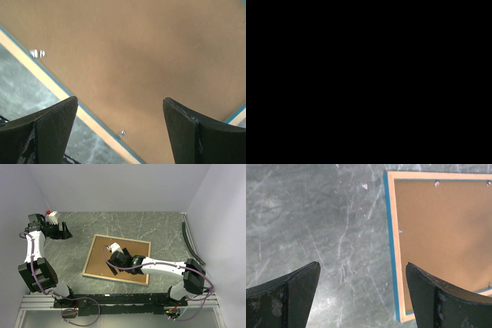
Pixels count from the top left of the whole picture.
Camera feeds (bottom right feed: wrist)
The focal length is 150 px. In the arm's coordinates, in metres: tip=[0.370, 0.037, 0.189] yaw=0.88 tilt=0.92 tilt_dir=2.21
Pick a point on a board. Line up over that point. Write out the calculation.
Board: pixel (456, 231)
Going straight down, the gripper lands at: (339, 253)
Error right in the image ≈ 0.299 m
Error up in the image ≈ 0.058 m
Image right, in the arm's axes = (cos(yaw), sin(yaw)) = (cos(0.88), sin(0.88)) = (0.637, 0.771)
Image up, in the arm's axes = (-sin(yaw), cos(yaw)) = (-0.771, 0.637)
Move = error right × image right + error up × image up = 0.299 × (0.637, 0.771) + 0.058 × (-0.771, 0.637) = (0.146, 0.267) m
Target = tip + move = (0.370, 0.037) + (0.146, 0.267) = (0.516, 0.304) m
Length of the move = √(0.146² + 0.267²) = 0.304 m
Lined up before moving (within 0.02 m)? 0.304 ≥ 0.02, so no
